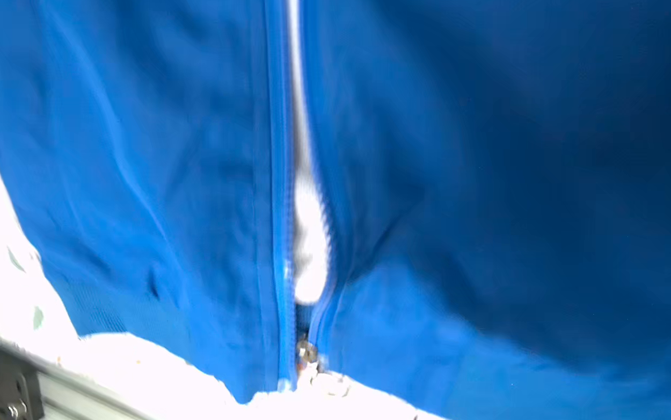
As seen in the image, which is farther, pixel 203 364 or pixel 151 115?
pixel 203 364

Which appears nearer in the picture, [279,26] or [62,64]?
[279,26]

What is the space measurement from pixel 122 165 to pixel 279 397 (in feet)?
0.453

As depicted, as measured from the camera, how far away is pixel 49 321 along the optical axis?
0.261 metres

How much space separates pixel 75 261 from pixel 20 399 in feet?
0.590

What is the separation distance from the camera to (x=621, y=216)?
0.127 metres

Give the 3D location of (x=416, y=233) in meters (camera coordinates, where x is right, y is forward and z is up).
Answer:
(0.031, 0.140, -0.009)

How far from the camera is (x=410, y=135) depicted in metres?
0.132

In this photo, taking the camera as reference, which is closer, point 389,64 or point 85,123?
point 389,64

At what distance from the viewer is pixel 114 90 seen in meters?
0.148

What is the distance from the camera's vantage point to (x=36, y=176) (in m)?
0.193

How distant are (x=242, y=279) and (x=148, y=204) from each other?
51 millimetres

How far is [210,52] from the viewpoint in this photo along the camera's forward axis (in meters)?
0.145

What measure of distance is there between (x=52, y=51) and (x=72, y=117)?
0.028m

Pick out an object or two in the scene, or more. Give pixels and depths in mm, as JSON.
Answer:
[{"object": "zipper slider", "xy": [307, 355], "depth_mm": 178}]

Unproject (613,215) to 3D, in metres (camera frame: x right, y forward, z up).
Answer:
(0.095, 0.127, -0.002)

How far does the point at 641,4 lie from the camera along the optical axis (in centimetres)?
11.5

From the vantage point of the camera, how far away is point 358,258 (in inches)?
5.83
